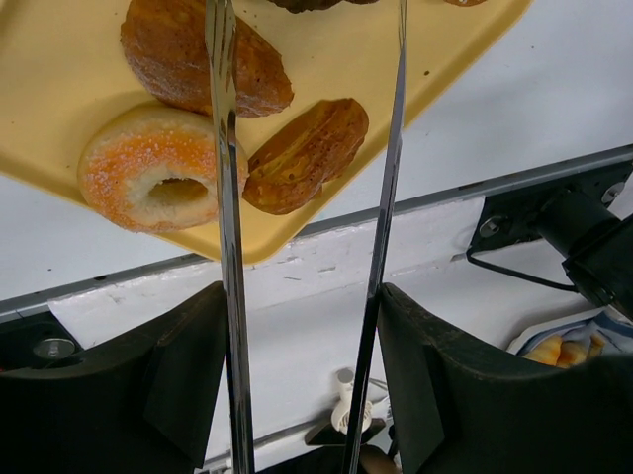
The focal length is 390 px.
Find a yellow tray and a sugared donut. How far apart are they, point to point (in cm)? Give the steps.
Yellow tray: pixel (66, 78), depth ≈ 20.3 cm
Sugared donut: pixel (145, 172), depth ≈ 21.7 cm
Difference across the image ≈ 6.0 cm
Depth difference = 21.7 − 20.3 = 1.4 cm
Total distance = √(difference across the image² + depth difference²) = √(6.0² + 1.4²) = 6.2 cm
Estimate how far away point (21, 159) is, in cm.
22.3
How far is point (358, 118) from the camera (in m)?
0.267
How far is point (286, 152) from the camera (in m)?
0.262
